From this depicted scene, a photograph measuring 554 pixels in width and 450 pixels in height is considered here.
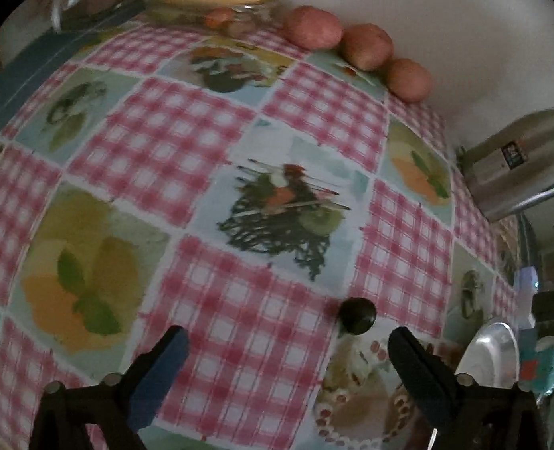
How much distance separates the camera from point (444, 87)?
29.5 cm

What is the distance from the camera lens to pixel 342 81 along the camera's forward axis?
0.859 feet

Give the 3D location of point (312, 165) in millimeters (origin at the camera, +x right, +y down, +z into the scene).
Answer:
(30, -51, 201)

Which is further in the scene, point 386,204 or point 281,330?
point 386,204

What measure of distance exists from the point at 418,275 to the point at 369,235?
65 mm

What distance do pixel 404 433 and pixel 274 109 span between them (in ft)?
1.074

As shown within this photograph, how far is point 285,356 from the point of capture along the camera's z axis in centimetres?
14.5

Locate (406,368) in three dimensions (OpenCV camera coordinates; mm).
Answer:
(52, 56, 76)

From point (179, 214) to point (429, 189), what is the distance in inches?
10.09

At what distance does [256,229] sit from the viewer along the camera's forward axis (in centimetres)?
16.9

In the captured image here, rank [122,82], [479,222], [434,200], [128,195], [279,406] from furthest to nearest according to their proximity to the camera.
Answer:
[479,222]
[434,200]
[122,82]
[128,195]
[279,406]

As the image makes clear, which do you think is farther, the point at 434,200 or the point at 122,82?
the point at 434,200

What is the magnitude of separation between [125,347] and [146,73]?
247 mm

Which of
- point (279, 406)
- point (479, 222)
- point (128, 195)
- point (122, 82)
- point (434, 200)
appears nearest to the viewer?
point (279, 406)

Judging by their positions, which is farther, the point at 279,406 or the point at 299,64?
the point at 299,64

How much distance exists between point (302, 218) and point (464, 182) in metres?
0.286

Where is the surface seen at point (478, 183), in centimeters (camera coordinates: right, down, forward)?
(29.2, -7.2, 26.8)

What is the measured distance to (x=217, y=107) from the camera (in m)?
0.196

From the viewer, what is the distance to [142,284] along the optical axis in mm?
136

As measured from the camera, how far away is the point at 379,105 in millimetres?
268

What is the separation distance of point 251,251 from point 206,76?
181 millimetres

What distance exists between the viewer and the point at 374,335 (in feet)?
0.546

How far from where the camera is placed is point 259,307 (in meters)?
0.152
